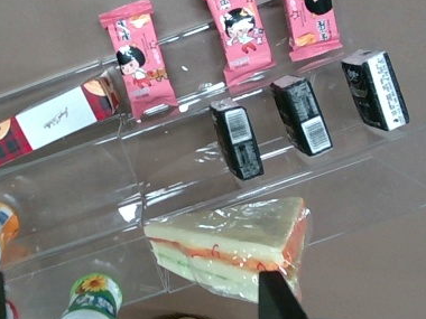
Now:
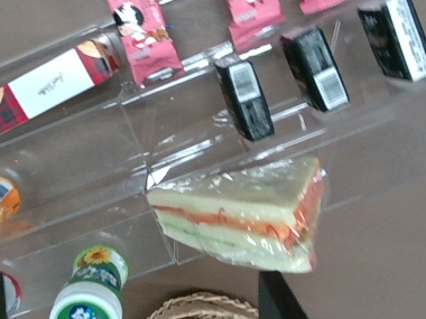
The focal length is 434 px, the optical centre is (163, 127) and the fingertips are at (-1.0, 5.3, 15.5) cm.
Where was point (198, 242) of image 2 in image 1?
[192, 274]
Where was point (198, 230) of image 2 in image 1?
[192, 262]
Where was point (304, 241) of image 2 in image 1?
[290, 278]
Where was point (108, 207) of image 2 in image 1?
[105, 237]
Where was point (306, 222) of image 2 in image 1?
[292, 260]
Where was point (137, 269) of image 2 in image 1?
[130, 296]
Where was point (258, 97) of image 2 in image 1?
[250, 140]
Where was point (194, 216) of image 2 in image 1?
[189, 250]
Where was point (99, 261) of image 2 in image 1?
[96, 289]
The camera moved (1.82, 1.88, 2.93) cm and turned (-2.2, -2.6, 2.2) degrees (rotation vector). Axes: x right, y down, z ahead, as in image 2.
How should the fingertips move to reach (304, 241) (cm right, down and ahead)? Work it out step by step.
In image 1: (290, 278)
Lens distortion: small, but there's too little parallax to triangulate reliably
Estimated depth ≈ 28.9 cm
Right of the camera ≈ 9.5 cm
Down from the camera ≈ 7.7 cm
Offset = (right, down, depth) - fingertips = (9.5, 7.7, 28.9) - (-1.0, 5.3, 15.5) = (10.5, 2.4, 13.4) cm
Between the fingers? no
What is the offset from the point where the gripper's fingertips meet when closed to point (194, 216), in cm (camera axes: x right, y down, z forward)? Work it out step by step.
In image 1: (189, 250)
Lens distortion: small
Corrected for the turn = (189, 250) rotated by (2.2, 2.6, -2.2) degrees = (213, 231)
Shift in x = 213 - 194 = 19 px
Pixels from centre = 213 - 163 = 50 px
Depth = (focal length · move right - pixels from centre · move ahead) / shift = (434 · 1.82 - 50 · 2.93) / 19 = (789.88 - 146.5) / 19 = 643.38 / 19 = 33.9 cm
Right of the camera = (x - centre x) · depth / focal length = (194 - 163) · 33.9 / 434 = 2.4 cm
Down from the camera = (y - centre y) · depth / focal length = (216 - 127) · 33.9 / 434 = 7.0 cm
Offset = (right, down, depth) - fingertips = (2.4, 7.0, 33.9) - (-1.0, 5.3, 15.5) = (3.4, 1.7, 18.4) cm
Between the fingers? no
